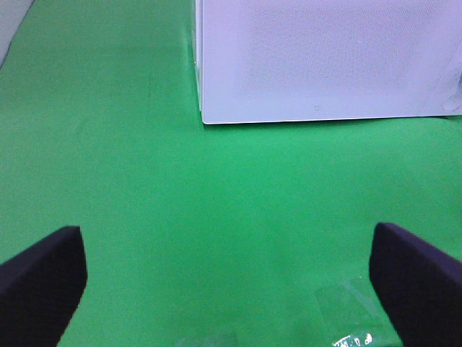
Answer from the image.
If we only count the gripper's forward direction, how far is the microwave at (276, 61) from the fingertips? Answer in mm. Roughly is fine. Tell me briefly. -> Estimated 361 mm.
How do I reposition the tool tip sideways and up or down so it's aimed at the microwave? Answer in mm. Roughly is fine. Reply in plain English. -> 65 mm to the right and 27 mm up, then it's aligned.
